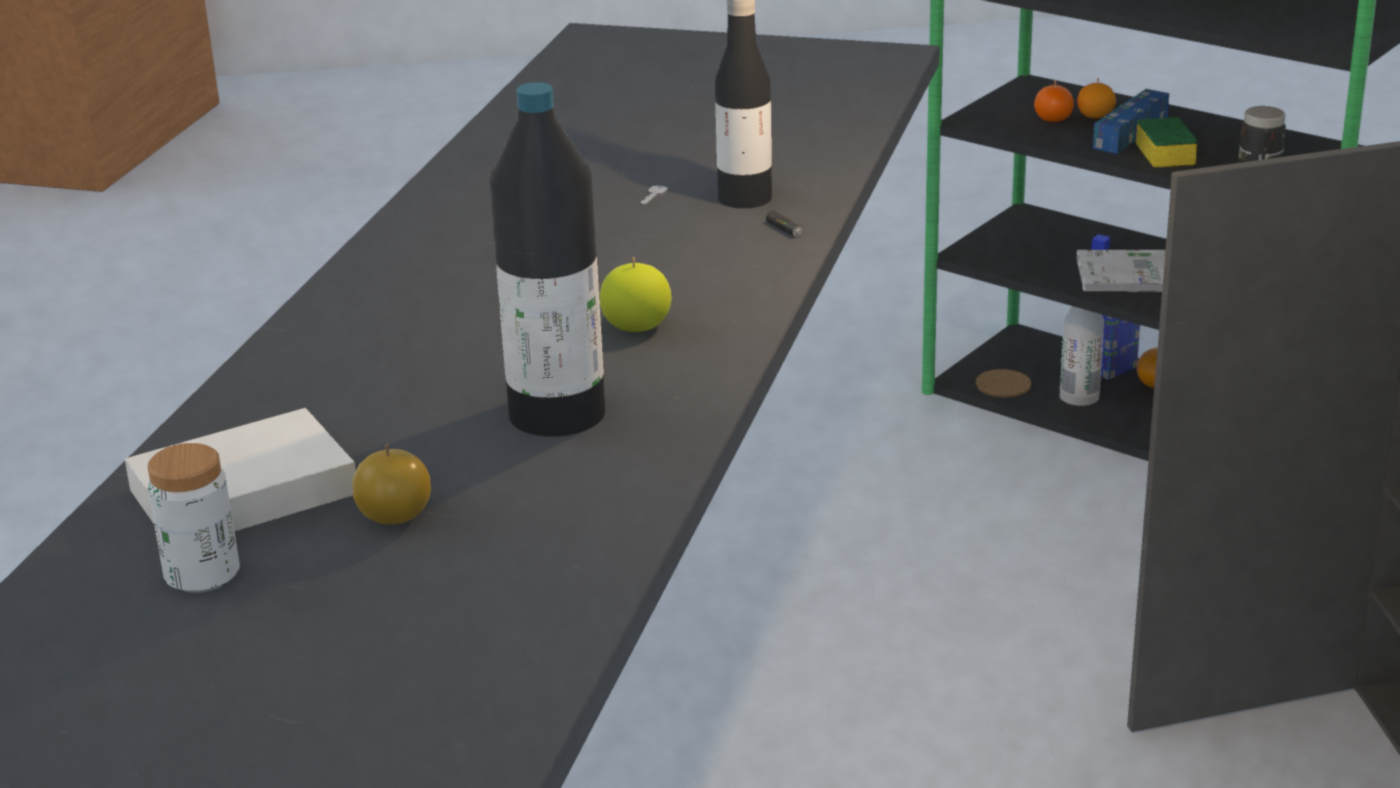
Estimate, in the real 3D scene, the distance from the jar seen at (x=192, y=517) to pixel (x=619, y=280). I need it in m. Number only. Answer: 0.54
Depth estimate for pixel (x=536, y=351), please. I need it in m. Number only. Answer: 1.85
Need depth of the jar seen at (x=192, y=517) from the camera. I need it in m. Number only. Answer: 1.65
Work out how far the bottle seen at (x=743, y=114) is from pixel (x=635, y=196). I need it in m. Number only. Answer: 0.17
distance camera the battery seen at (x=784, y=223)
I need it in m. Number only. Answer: 2.26
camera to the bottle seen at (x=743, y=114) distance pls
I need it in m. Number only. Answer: 2.28
